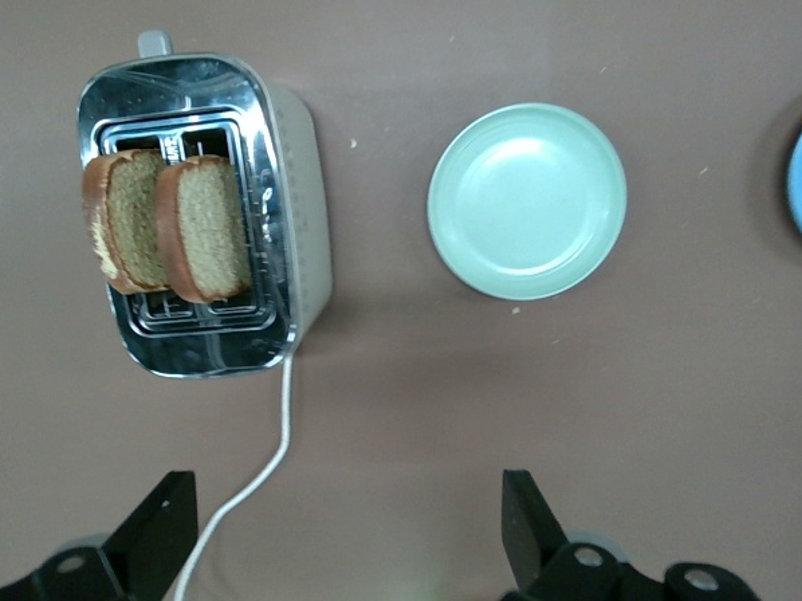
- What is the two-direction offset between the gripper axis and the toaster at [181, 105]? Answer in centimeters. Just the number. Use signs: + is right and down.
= (-14, -17)
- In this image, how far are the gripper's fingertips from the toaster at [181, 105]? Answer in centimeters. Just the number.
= 32
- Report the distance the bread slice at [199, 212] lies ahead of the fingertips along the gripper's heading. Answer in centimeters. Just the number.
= 21
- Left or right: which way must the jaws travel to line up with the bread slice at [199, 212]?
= left
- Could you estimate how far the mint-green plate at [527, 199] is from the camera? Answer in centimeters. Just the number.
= 55
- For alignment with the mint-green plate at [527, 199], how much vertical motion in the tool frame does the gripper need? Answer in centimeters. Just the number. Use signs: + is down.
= -12
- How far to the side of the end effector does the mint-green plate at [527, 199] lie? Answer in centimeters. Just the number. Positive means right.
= 16
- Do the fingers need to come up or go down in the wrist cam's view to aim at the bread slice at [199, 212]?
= up
